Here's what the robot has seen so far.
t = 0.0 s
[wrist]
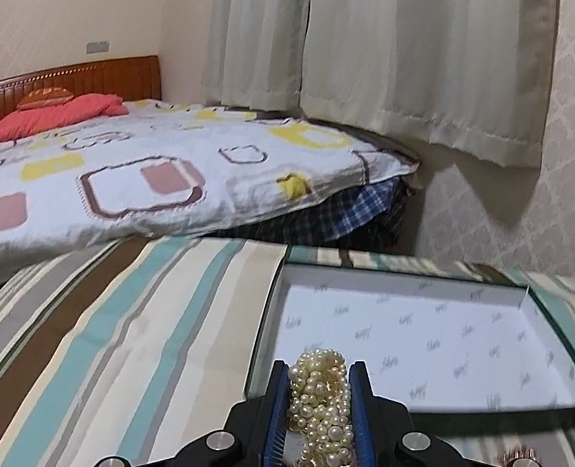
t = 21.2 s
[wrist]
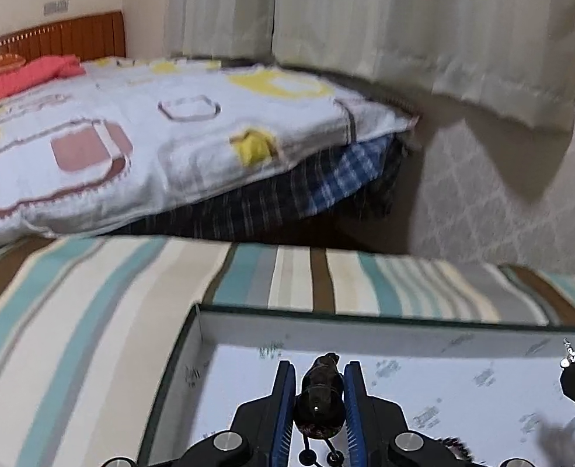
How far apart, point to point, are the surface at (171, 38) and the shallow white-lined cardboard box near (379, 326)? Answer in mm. About 1591mm
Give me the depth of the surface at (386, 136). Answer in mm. About 763mm
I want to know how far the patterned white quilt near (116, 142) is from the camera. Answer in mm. About 524mm
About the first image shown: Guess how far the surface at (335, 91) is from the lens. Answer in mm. About 1150mm
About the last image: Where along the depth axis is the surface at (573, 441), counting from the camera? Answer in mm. About 152mm
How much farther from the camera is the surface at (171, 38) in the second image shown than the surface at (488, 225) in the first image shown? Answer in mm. 438mm
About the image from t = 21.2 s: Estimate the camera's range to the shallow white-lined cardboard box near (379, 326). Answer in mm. About 211mm
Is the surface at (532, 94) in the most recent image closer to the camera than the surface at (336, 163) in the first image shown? Yes
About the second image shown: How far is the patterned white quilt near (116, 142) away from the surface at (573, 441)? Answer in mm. About 664mm
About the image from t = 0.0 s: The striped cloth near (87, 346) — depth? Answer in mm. About 312mm
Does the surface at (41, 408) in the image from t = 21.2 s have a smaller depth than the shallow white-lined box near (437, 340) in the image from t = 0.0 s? Yes
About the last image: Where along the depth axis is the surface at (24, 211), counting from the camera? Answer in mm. About 369mm
